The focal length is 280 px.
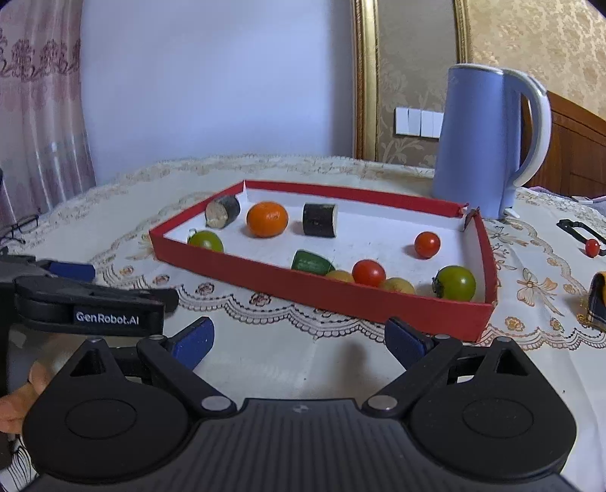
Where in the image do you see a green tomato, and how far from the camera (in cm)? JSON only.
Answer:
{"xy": [205, 241], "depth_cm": 25.1}

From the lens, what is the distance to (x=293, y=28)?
770mm

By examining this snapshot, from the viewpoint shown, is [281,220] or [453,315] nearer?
[453,315]

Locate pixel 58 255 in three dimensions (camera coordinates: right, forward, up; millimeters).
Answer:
(-349, 299, -5)

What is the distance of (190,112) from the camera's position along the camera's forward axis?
94.8cm

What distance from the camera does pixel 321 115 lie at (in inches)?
36.35

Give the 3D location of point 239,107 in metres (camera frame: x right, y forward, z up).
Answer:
(-0.220, 0.932, 0.533)

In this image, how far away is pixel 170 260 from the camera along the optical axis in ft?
0.871

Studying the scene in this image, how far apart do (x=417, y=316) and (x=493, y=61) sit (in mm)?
1100

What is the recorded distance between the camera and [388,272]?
24.8 centimetres

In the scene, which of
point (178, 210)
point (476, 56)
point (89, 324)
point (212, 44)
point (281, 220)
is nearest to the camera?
point (89, 324)

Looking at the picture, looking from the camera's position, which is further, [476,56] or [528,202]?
[476,56]

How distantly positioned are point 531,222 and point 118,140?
1.442 metres

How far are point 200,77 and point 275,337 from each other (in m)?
1.064

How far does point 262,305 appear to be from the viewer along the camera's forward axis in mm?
217

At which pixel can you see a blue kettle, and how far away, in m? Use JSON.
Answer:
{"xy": [481, 144], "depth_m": 0.319}

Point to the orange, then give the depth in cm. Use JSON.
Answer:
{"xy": [267, 218], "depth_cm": 29.6}

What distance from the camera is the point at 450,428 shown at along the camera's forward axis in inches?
1.70

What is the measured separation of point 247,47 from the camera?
81.8 centimetres

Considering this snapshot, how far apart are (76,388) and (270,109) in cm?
103.9
